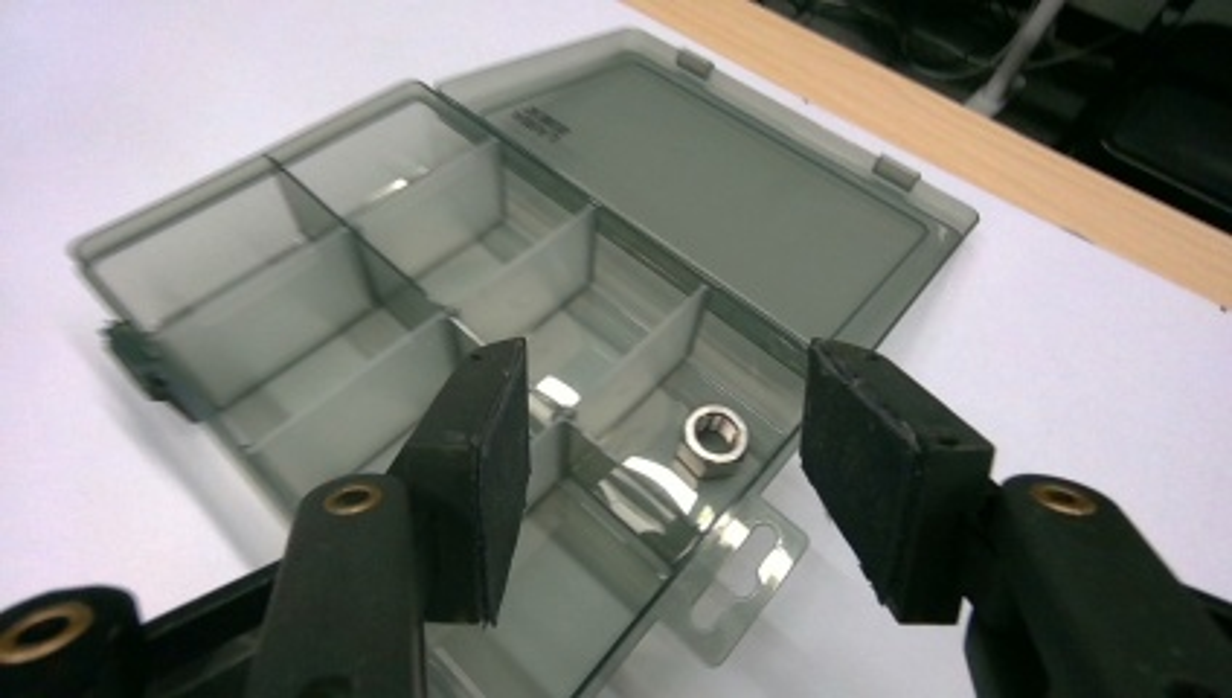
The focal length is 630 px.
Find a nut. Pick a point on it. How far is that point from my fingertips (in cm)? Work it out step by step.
Where the fingertips would meet: pixel (665, 385), depth ≈ 11.2 cm
Nut: pixel (713, 449), depth ≈ 20.6 cm
Ahead = object depth − fingertip depth = 20.6 − 11.2 = 9.4 cm
Right of the fingertips ≈ 2.3 cm
Down from the fingertips ≈ 2.7 cm
Straight-line distance = √(ahead² + right² + down²) = √(9.4² + 2.3² + 2.7²) = 10.0 cm
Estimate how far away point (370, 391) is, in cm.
17.9
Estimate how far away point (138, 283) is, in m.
0.204
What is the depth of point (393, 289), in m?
0.208
